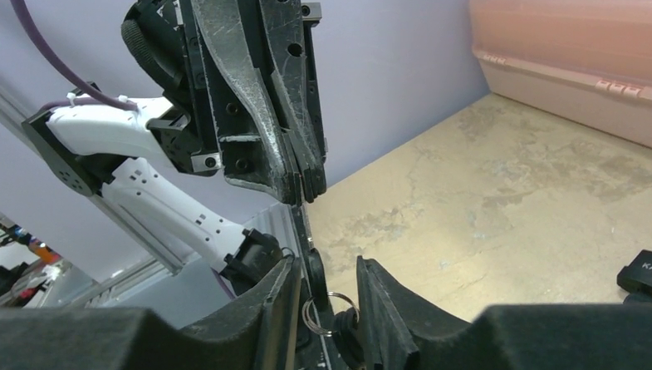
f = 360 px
(1) Depth-wise, how much farther is the spot at pixel x=370, y=109 than the spot at pixel x=269, y=5 (inches)?
Solution: 23.7
(2) Depth-wise, how much farther is the spot at pixel x=634, y=91 than the spot at pixel x=264, y=130 (inches)?
Solution: 11.4
(3) Depth-wise, how much farther is the spot at pixel x=266, y=229 than the spot at pixel x=238, y=283 (inches)?
Solution: 11.3
